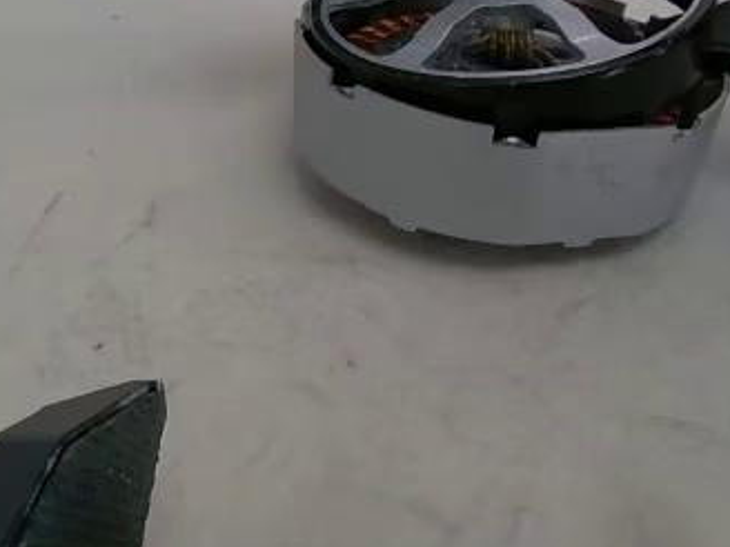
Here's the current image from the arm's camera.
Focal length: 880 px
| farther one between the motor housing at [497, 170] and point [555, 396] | The motor housing at [497, 170] |
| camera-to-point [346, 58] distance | 0.178 m |
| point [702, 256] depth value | 0.184 m |
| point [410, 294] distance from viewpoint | 0.170 m |
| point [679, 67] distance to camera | 0.174 m |
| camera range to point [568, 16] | 0.180 m |
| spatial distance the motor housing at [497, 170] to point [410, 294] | 0.030 m |
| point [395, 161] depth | 0.180 m |
